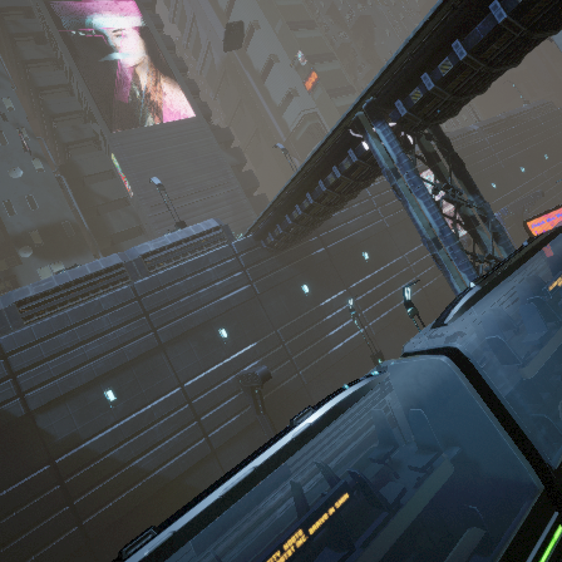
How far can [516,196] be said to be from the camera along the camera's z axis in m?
37.4

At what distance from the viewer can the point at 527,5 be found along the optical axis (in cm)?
871

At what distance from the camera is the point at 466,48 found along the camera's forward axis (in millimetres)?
10139

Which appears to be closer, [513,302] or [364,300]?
[513,302]

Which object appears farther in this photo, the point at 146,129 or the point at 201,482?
the point at 146,129

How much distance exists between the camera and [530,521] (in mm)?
6672

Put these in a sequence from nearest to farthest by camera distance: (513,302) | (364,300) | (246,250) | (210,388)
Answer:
1. (513,302)
2. (210,388)
3. (246,250)
4. (364,300)

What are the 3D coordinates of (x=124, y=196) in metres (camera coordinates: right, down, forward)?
(-14.16, -8.00, 37.69)

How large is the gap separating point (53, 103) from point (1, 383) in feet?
94.4

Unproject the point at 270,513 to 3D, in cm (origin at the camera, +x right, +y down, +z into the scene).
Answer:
(-32, 921, 1743)

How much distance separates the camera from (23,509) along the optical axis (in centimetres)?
1874

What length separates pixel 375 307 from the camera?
1092 inches

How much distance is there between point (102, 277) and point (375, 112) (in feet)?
54.0

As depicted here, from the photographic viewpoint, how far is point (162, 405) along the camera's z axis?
2150 cm

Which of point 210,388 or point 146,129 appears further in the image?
point 146,129

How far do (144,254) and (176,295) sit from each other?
3.05 m

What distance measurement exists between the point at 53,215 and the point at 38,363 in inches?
703

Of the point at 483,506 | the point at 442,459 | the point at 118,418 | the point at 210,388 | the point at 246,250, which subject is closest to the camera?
the point at 442,459

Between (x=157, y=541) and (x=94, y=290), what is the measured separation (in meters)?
18.6

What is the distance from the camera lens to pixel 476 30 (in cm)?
972

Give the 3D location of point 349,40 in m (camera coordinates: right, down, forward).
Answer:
(12.18, -42.95, 66.37)

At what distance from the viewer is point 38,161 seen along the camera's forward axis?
34.4m

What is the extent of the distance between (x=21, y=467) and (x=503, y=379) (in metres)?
19.7
